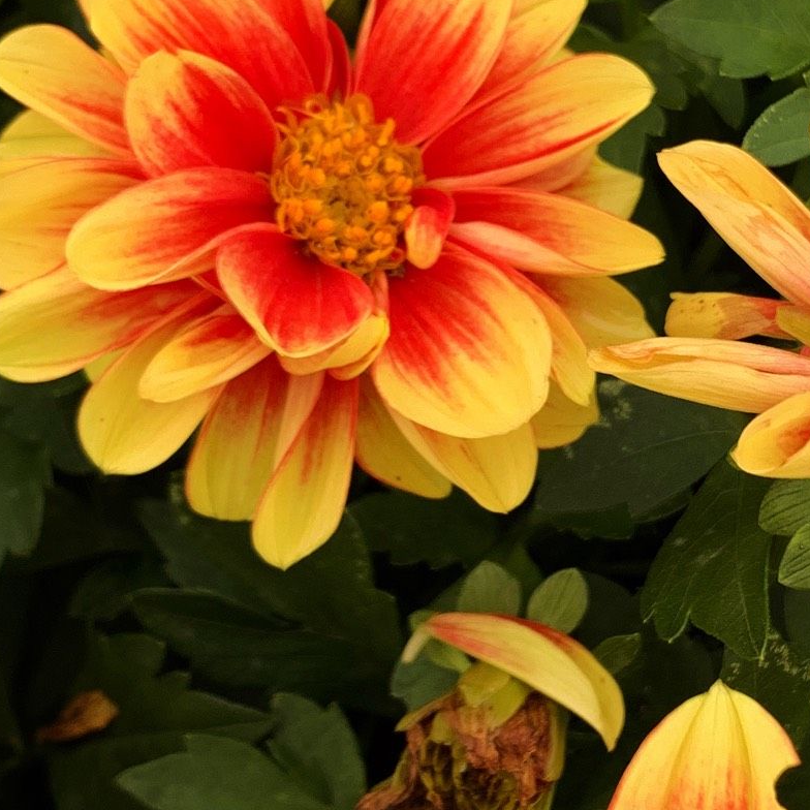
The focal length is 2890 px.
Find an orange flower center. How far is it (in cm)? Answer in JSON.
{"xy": [344, 184], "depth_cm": 33.2}
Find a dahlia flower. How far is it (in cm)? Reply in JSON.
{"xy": [309, 223], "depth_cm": 33.0}
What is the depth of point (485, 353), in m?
0.317
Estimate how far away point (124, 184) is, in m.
0.323
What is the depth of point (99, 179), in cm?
32.2
